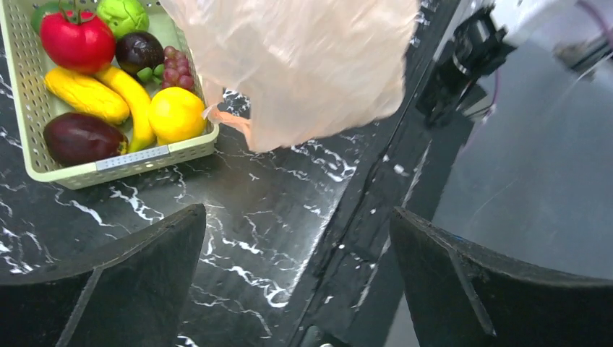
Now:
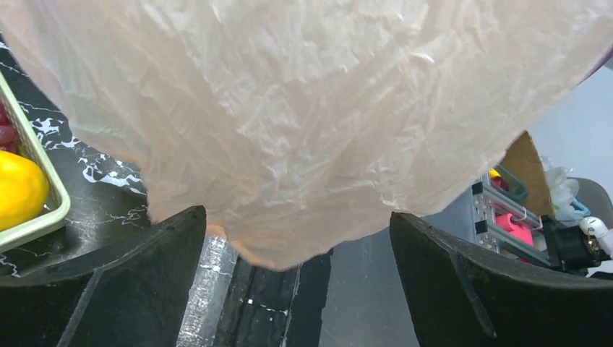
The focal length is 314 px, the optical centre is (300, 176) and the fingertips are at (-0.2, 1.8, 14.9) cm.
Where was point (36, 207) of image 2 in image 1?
[197, 129]
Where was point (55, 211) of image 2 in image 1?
[208, 135]
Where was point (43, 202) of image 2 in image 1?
[202, 127]
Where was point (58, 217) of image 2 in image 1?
[209, 138]
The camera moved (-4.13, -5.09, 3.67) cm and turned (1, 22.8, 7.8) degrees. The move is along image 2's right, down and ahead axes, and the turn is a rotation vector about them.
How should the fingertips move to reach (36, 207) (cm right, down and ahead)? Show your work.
In image 1: (197, 129)
Lens distortion: small
Without the rotation = (197, 129) rotated by (-1, -22.8, -7.8) degrees = (21, 151)
Parallax in y = 151 - 207 = -56 px
Pixels from centre = 151 - 176 = -25 px
Depth = (focal length · move down - pixels from centre · move ahead) / parallax = (314 · (-5.09) - (-25) · 3.67) / (-56) = (-1598.26 - (-91.75)) / (-56) = -1506.51 / (-56) = 26.9 cm
Right of the camera ≈ -23.0 cm
Down from the camera ≈ 2.7 cm
From the fingertips = (right, down, depth) - fingertips = (-23.0, 2.7, 26.9) - (-0.2, 1.8, 14.9) = (-22.8, 0.9, 12.0) cm
Would the fingertips close on that exact spot? no
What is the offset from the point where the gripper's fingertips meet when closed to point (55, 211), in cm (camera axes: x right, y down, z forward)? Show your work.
In image 1: (208, 135)
Lens distortion: small
Without the rotation = (208, 135) rotated by (-1, -22.8, -7.8) degrees = (39, 157)
Parallax in y = 157 - 211 = -54 px
Pixels from centre = 157 - 176 = -19 px
Depth = (focal length · move down - pixels from centre · move ahead) / parallax = (314 · (-5.09) - (-19) · 3.67) / (-54) = (-1598.26 - (-69.73)) / (-54) = -1528.53 / (-54) = 28.3 cm
Right of the camera ≈ -22.5 cm
Down from the camera ≈ 3.2 cm
From the fingertips = (right, down, depth) - fingertips = (-22.5, 3.2, 28.3) - (-0.2, 1.8, 14.9) = (-22.3, 1.4, 13.4) cm
Would the fingertips close on that exact spot? no
